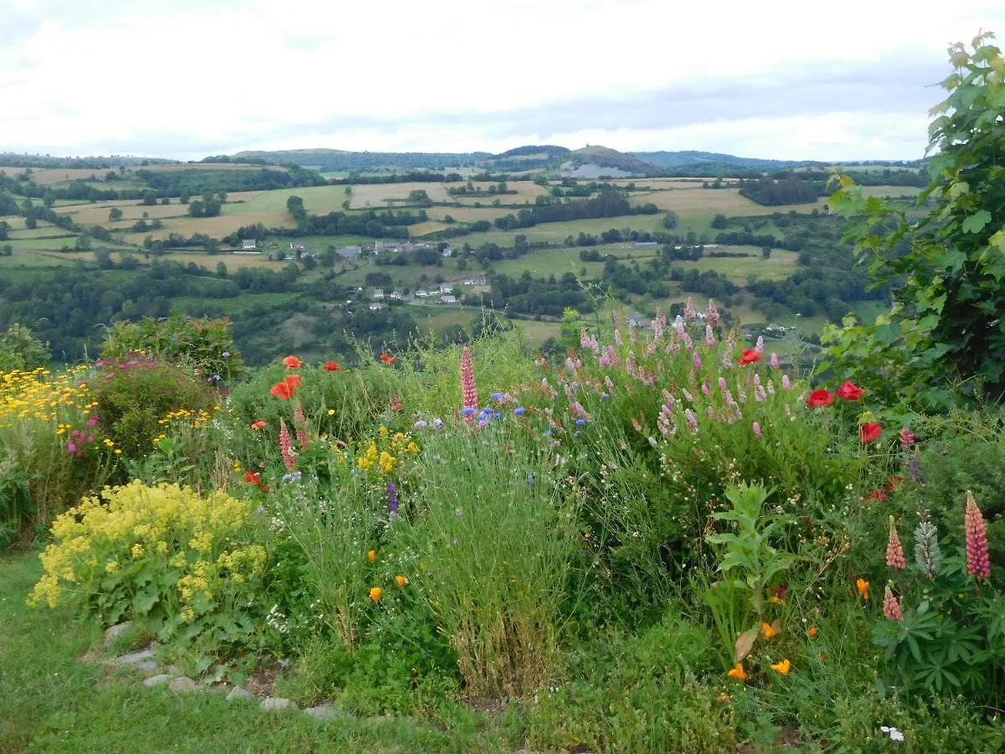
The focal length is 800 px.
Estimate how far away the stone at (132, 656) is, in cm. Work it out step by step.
Endpoints: (115, 662), (155, 652)
Real span ≈ 22.7 cm
Span in pixels = √((155 − 115)² + (662 − 652)²) = 41 px
Distance from the camera = focal length × real span / span in pixels = 800 × 22.7 / 41 = 442.9 cm
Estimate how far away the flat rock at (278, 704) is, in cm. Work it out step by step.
Endpoints: (260, 704), (296, 705)
Real span ≈ 17.0 cm
Span in pixels = √((296 − 260)² + (705 − 704)²) = 36 px
Distance from the camera = focal length × real span / span in pixels = 800 × 17.0 / 36 = 377.8 cm
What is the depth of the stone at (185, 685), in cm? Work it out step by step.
Endpoints: (168, 684), (203, 684)
Real span ≈ 17.2 cm
Span in pixels = 203 − 168 = 35 px
Distance from the camera = focal length × real span / span in pixels = 800 × 17.2 / 35 = 393.1 cm
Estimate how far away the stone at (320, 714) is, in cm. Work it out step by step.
Endpoints: (303, 712), (343, 713)
Real span ≈ 18.3 cm
Span in pixels = √((343 − 303)² + (713 − 712)²) = 40 px
Distance from the camera = focal length × real span / span in pixels = 800 × 18.3 / 40 = 366.0 cm
